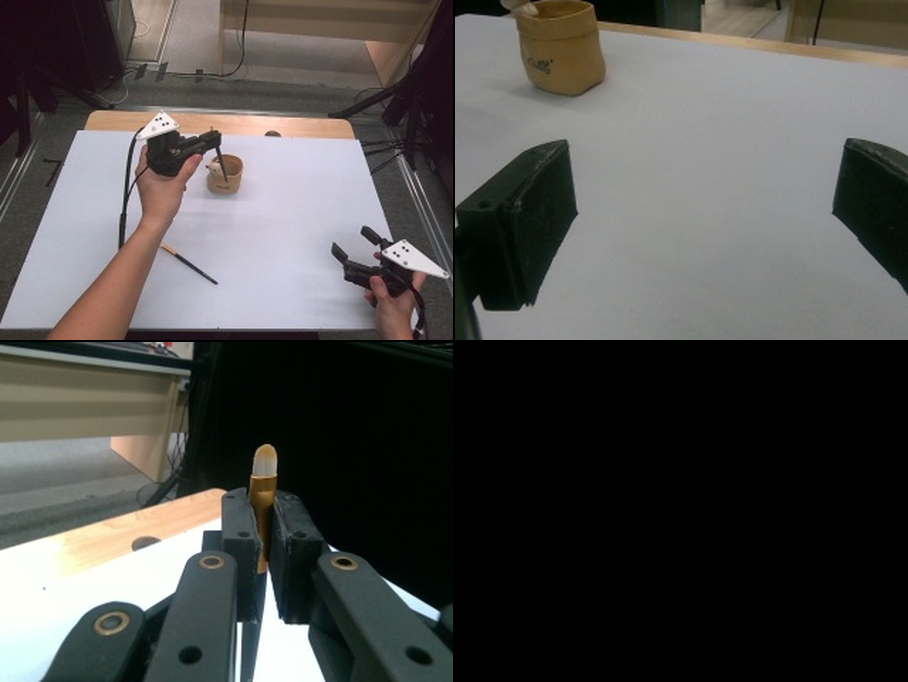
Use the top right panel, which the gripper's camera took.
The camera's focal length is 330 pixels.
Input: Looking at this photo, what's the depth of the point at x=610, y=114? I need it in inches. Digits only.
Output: 12
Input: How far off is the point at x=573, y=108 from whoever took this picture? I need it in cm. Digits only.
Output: 32
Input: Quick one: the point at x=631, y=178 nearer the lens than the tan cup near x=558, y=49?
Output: yes
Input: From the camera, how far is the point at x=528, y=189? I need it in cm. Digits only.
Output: 7
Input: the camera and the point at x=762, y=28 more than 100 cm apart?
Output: yes
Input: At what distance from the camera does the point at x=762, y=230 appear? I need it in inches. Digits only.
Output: 8
